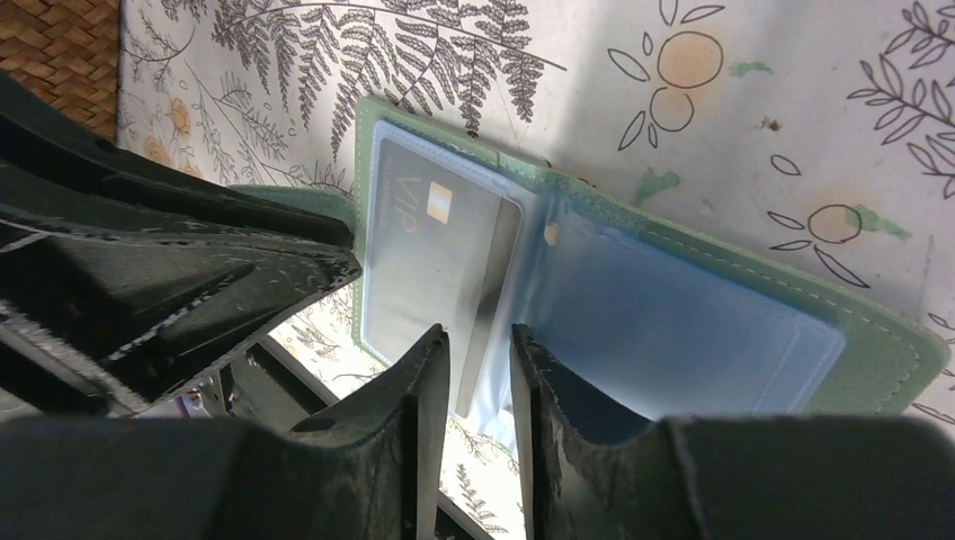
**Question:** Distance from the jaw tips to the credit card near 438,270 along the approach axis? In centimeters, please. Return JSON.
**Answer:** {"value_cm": 2.1}

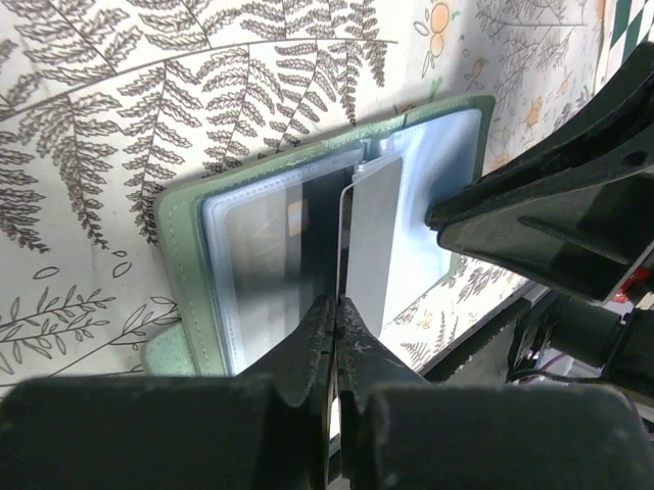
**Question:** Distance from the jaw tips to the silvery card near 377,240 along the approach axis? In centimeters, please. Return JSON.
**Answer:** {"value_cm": 3.3}

